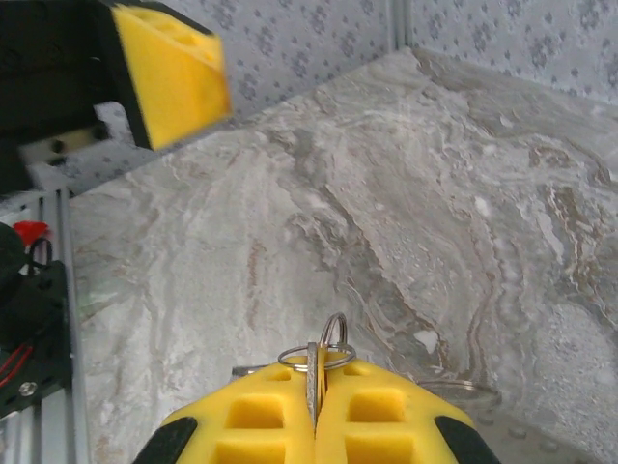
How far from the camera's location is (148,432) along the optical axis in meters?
0.317

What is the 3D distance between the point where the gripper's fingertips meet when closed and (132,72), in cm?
14.1

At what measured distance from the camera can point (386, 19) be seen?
78.6 cm

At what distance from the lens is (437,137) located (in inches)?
20.78

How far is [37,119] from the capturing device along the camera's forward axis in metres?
0.154

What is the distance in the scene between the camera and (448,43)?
724mm

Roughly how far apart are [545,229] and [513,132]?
0.596 ft

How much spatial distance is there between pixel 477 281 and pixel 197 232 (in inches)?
13.22

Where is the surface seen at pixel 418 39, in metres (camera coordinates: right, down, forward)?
(0.228, -0.407, 0.789)

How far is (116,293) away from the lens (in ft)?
1.451

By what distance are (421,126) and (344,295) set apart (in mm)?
315

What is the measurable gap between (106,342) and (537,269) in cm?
43.6

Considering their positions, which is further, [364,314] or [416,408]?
[364,314]

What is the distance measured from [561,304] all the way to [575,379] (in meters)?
0.066

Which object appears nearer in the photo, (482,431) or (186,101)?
(186,101)

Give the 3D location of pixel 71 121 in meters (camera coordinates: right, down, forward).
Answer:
(-0.107, -0.050, 0.167)

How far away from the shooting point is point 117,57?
157mm

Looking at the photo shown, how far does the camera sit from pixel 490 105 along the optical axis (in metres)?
0.558

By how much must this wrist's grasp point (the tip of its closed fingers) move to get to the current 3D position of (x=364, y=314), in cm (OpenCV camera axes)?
(5.0, 4.2, 26.1)

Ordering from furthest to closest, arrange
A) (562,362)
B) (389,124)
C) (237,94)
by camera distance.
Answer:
(237,94) > (389,124) > (562,362)

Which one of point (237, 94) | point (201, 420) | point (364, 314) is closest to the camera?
point (201, 420)

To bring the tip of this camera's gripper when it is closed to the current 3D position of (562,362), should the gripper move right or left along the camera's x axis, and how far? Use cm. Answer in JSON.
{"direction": "right", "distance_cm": 19.4}

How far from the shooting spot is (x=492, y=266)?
1.189 ft

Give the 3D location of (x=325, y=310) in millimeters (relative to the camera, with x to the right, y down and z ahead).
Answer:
(15, 76, 367)

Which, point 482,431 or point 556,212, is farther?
point 556,212

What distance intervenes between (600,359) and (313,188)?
0.345 m

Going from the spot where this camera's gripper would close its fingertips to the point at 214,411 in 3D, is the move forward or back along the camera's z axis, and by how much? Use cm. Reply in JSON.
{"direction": "back", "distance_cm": 2.7}
